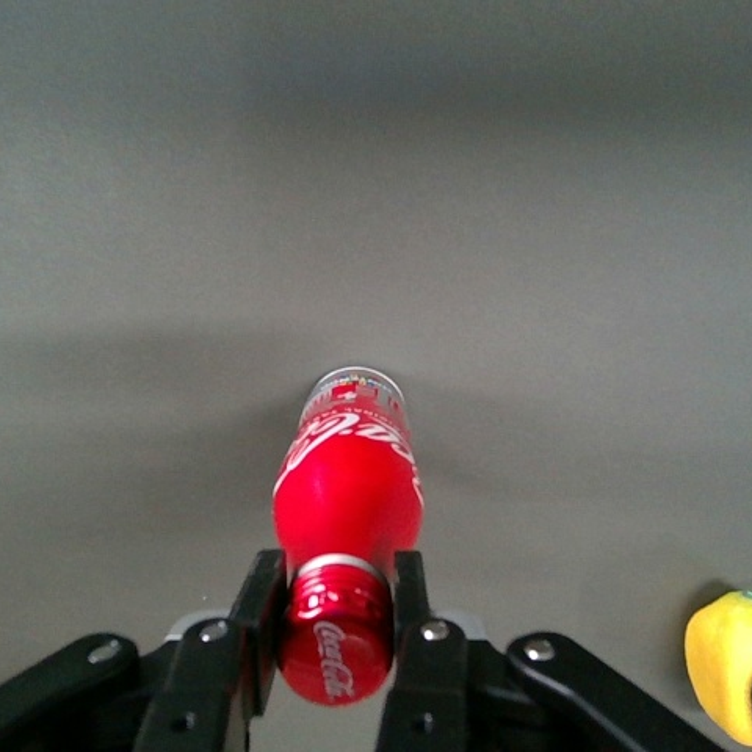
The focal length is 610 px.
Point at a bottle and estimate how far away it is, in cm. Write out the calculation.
Pixel: (350, 505)
Edges: (278, 535), (417, 535)
Apparent size = 417 - 278 = 139 px
Actual size: about 4.2 cm
Distance from the camera = focal length * actual size / apparent size = 610 * 4.2 / 139 = 18.4 cm
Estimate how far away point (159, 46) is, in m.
0.270
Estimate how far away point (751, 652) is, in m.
0.303
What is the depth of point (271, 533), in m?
0.320
